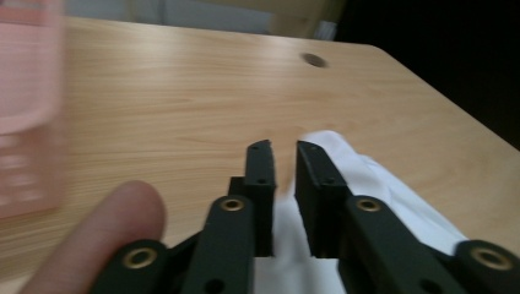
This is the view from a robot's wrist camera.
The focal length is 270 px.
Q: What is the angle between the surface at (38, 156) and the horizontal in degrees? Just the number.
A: 83
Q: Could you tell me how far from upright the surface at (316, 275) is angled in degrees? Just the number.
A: 83
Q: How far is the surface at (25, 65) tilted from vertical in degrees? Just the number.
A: 87
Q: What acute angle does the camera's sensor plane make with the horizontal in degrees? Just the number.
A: 48
